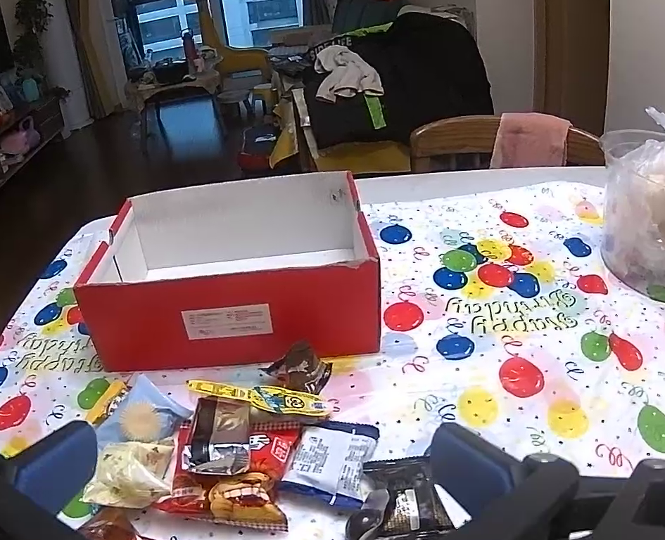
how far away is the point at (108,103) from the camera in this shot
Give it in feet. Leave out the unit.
14.9

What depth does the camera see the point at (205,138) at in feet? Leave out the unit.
11.7

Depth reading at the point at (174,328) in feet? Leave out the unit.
1.5

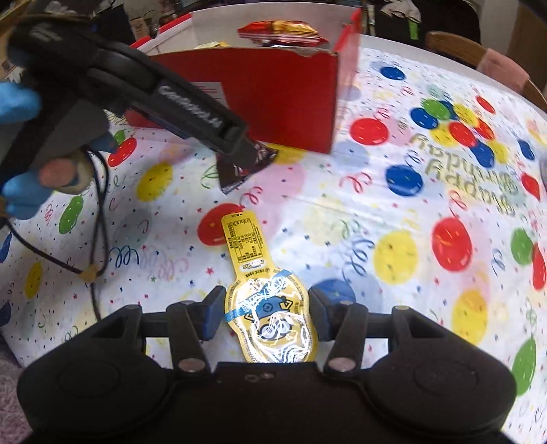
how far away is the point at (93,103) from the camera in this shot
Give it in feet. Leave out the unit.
0.3

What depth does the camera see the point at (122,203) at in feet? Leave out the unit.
0.8

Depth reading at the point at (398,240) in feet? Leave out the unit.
0.6

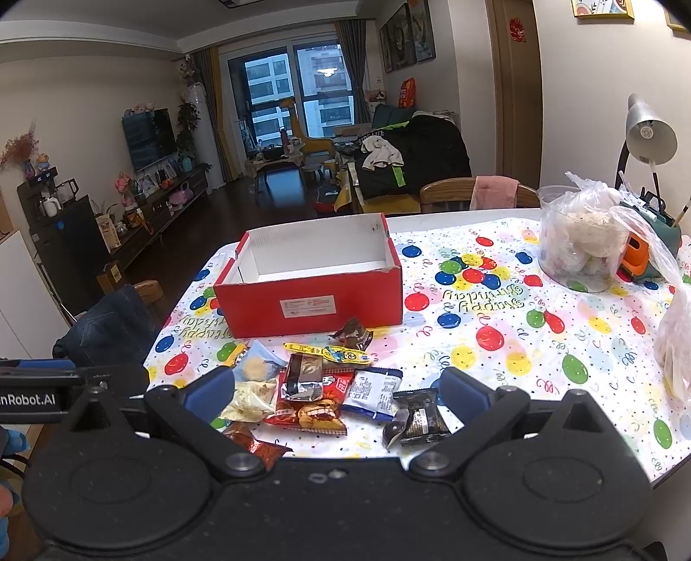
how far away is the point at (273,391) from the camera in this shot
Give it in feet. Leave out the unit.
1.3

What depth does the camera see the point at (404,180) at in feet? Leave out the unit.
6.7

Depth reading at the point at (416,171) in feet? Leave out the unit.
6.6

